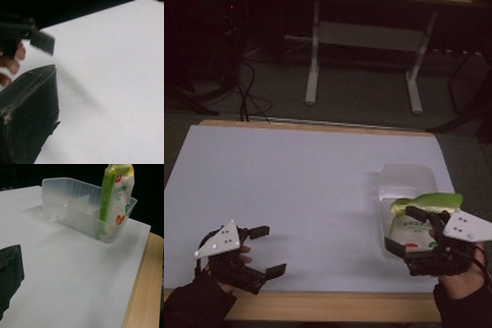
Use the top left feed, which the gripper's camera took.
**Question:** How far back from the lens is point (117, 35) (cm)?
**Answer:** 58.8 centimetres

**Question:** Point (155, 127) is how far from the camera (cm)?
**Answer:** 35.0 centimetres

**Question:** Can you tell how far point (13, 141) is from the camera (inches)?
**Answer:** 2.8 inches

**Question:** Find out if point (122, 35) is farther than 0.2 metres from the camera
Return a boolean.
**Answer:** True

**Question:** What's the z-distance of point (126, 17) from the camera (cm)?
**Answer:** 65.6 centimetres

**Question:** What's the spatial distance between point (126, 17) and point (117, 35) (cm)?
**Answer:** 9.8 centimetres

